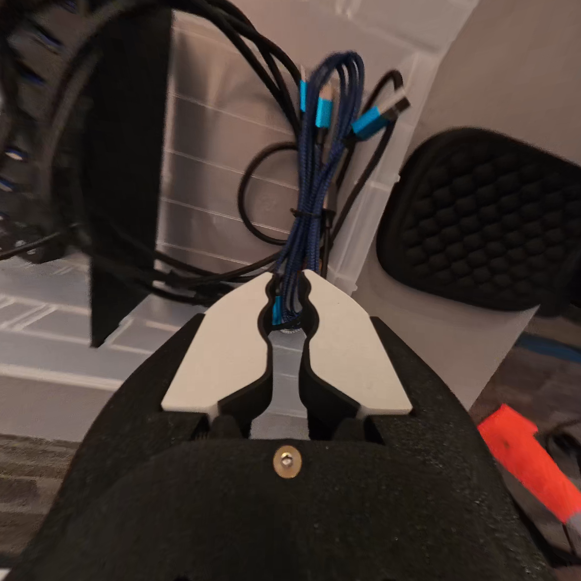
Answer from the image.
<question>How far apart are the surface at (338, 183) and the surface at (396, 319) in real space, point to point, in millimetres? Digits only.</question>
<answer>143</answer>
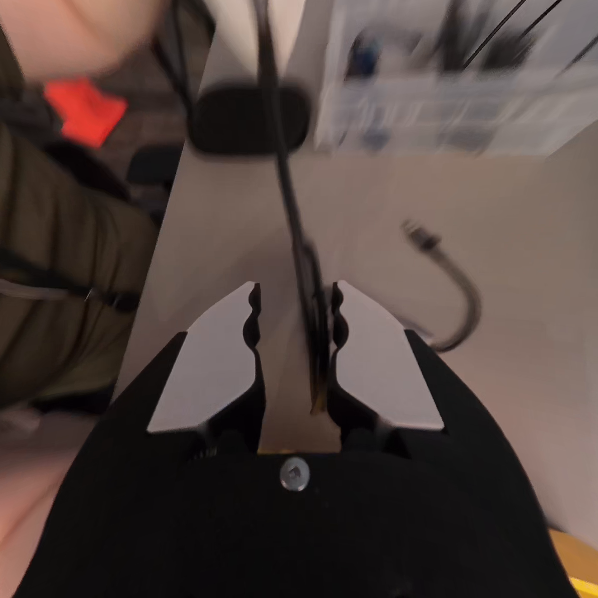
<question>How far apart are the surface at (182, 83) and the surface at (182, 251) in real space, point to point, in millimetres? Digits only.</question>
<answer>1350</answer>
